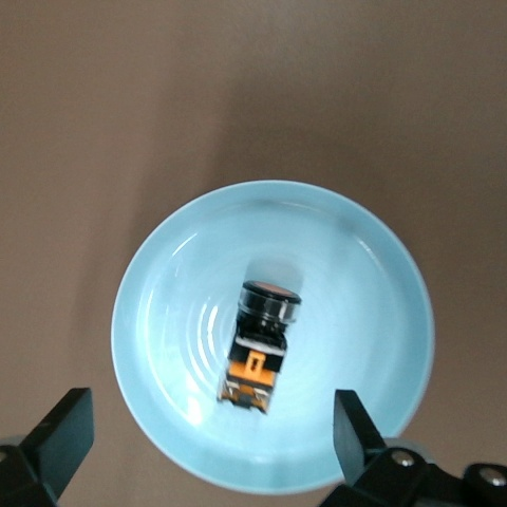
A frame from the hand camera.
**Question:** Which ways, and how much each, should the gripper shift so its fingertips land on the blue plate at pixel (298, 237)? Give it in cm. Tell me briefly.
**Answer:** The fingertips need to go 4.4 centimeters to the right, 6.8 centimeters up and 8.2 centimeters forward.

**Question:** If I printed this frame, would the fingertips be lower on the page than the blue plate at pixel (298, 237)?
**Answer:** Yes.

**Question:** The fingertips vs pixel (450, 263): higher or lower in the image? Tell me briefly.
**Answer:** The fingertips are lower in the image.

